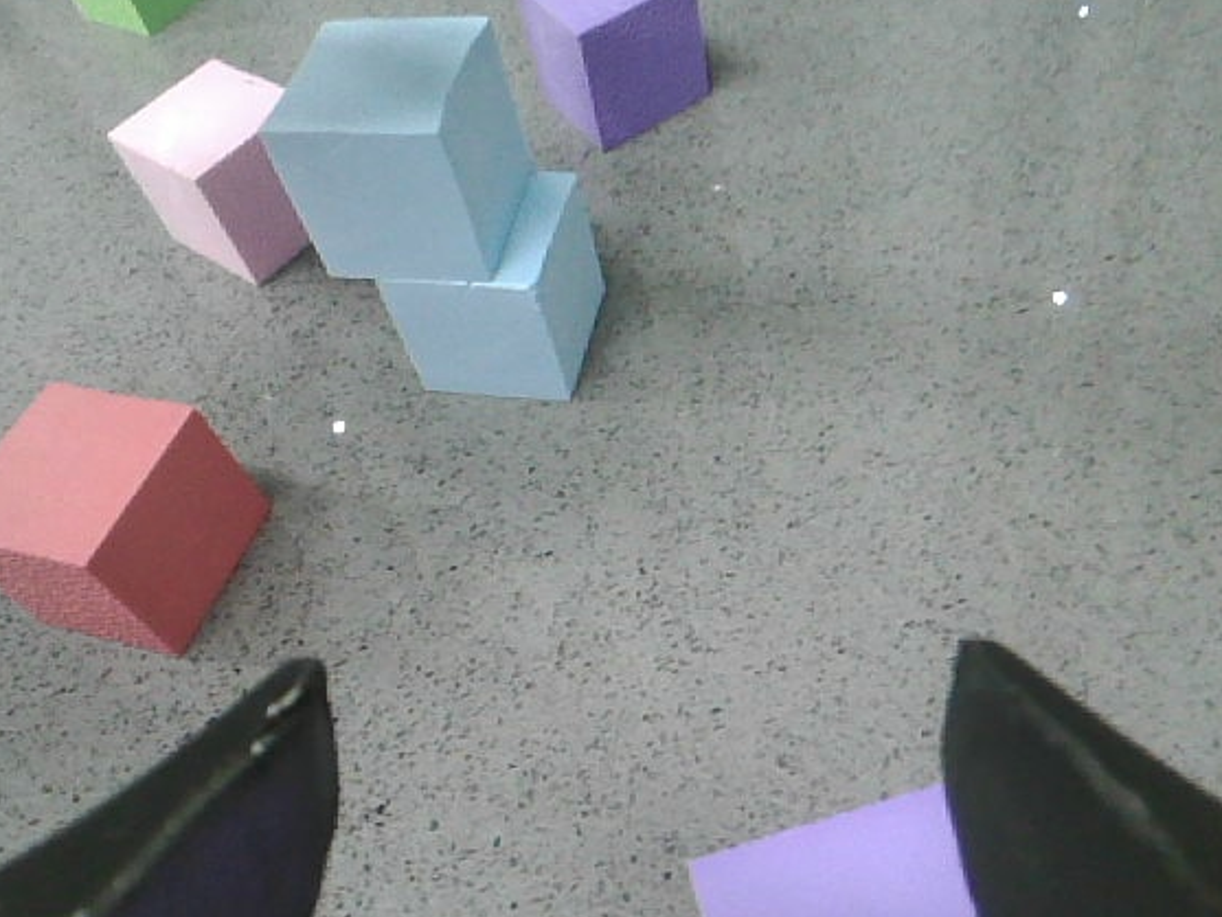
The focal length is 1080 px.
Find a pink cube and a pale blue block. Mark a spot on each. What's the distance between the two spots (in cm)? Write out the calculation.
Pink cube: pixel (191, 148), depth ≈ 44.0 cm
Pale blue block: pixel (507, 334), depth ≈ 38.3 cm
Offset in the image plane ≈ 15.6 cm
Depth offset = 44.0 - 38.3 = 5.7 cm
Total distance = √(offset in the image plane² + depth offset²) = √(15.6² + 5.7²) = 16.6 cm
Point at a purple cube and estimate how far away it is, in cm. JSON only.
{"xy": [611, 12], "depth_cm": 45.5}
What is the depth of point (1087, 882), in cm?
8.6
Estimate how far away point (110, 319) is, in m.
0.475
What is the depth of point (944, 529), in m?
0.352
